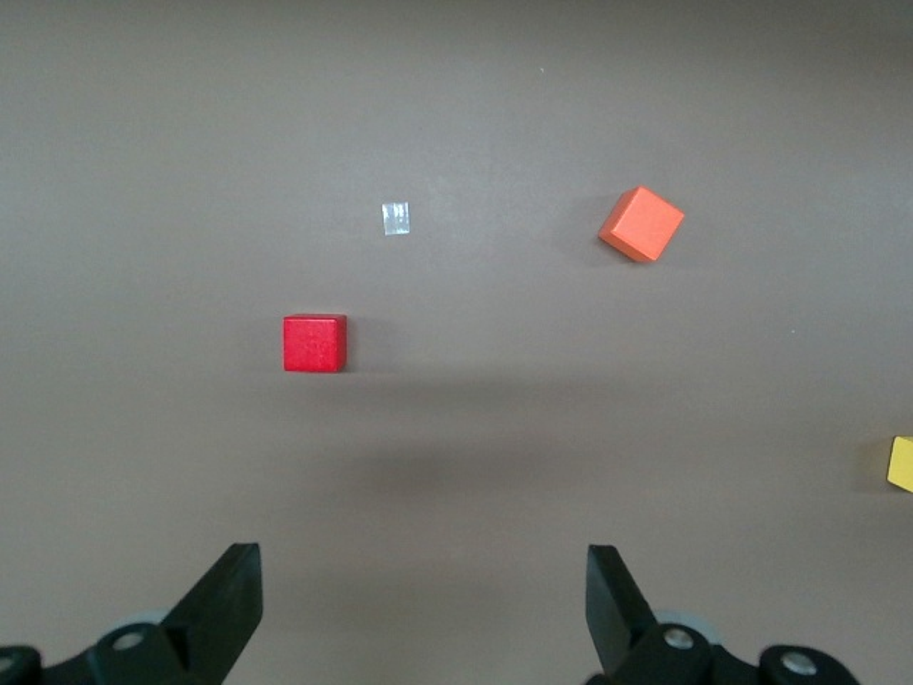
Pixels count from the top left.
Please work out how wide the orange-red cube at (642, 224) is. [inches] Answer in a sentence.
The width across the orange-red cube at (642, 224) works out to 2.2 inches.
